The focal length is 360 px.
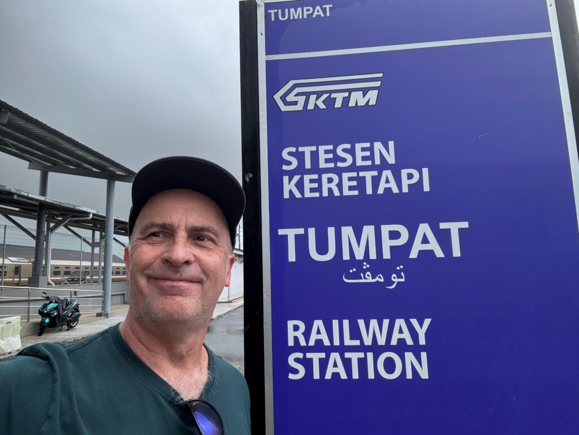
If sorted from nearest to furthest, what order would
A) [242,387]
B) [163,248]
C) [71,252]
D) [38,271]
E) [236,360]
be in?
1. [163,248]
2. [242,387]
3. [236,360]
4. [38,271]
5. [71,252]

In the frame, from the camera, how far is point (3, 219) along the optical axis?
12.2 metres

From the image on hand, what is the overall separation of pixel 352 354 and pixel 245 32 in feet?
4.89

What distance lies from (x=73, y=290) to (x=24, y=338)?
566cm

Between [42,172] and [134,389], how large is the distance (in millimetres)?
16920

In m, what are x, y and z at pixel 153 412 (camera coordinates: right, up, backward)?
(-0.38, -0.55, -1.01)

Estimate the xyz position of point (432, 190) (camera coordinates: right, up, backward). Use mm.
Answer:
(594, 114, -1495)

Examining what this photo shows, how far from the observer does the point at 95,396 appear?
0.97 metres

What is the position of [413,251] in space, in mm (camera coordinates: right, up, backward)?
(508, -138, -1470)

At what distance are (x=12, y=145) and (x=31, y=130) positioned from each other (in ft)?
6.75

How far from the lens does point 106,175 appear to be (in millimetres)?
13297

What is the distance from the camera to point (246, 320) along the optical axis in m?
1.52

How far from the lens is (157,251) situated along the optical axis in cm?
114

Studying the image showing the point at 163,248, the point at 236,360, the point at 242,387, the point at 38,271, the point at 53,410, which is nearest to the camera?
the point at 53,410

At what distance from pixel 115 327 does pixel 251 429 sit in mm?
706

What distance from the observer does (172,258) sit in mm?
1112

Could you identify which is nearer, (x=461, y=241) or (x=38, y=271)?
(x=461, y=241)

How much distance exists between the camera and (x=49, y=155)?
469 inches

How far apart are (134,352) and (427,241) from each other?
45.2 inches

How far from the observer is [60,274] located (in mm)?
19469

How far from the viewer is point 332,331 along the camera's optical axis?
145cm

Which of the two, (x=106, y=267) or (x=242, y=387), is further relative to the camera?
(x=106, y=267)

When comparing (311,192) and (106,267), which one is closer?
(311,192)
